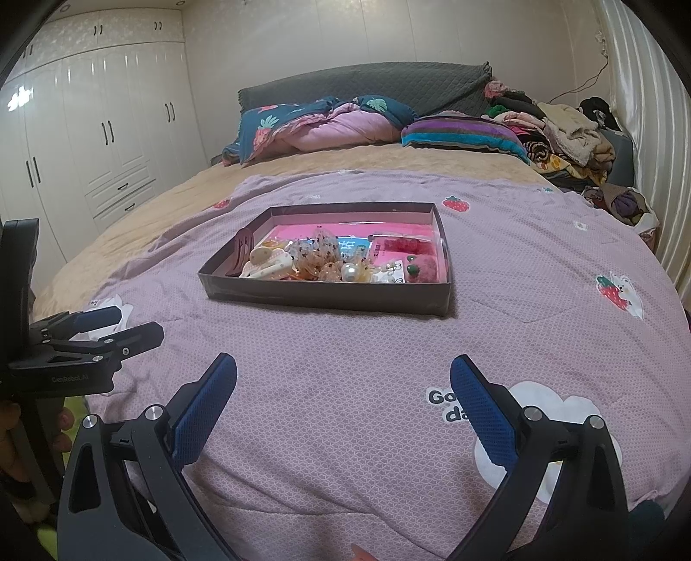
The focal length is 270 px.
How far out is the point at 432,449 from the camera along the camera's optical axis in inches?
5.92

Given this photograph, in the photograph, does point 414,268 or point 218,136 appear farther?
point 218,136

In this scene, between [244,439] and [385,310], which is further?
[385,310]

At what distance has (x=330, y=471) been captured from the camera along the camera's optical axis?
0.148 meters

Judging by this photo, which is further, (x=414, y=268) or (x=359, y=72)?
(x=359, y=72)

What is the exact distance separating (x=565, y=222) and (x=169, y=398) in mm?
673

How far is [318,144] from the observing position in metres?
1.247

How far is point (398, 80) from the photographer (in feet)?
5.135

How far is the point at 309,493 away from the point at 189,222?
1.935ft

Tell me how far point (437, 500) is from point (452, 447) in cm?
4.1

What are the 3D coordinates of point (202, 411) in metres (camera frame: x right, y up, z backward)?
(-0.049, -0.044, -0.074)

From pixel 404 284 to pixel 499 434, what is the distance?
0.609 ft

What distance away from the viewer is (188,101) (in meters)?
2.015

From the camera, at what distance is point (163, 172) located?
1.981 metres

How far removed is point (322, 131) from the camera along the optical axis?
1.214 meters

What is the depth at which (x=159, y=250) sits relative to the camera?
1.486ft

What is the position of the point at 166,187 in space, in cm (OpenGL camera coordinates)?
(-174.2, 95.2, -205.9)
